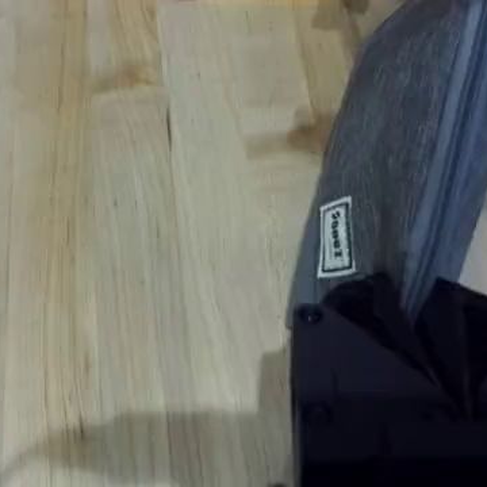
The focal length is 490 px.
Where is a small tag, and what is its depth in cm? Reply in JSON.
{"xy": [336, 211], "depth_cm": 22.4}
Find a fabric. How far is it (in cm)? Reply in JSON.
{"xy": [411, 150], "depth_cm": 20.4}
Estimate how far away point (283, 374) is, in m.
0.251
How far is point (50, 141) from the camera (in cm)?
29.5
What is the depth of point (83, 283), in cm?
26.3
